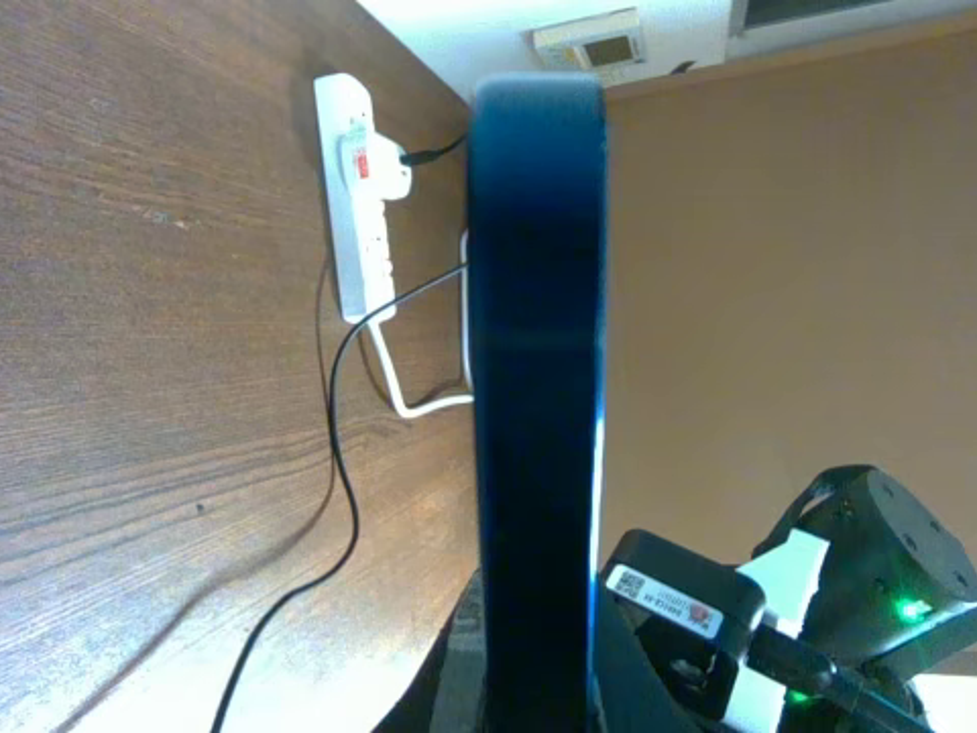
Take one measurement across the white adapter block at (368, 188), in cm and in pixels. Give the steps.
Real size: about 19.2 cm
Edge pixels: (354, 77), (383, 304)
Apparent size = sqrt((383 - 354)^2 + (304 - 77)^2) = 229 px
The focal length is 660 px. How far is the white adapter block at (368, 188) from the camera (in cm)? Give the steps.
Distance from the camera = focal length * real size / apparent size = 660 * 19.2 / 229 = 55.3 cm
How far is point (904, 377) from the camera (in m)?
0.876
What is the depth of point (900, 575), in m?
0.228
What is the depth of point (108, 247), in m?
0.337
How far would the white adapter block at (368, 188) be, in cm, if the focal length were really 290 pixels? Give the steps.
Distance from the camera = focal length * real size / apparent size = 290 * 19.2 / 229 = 24.3 cm
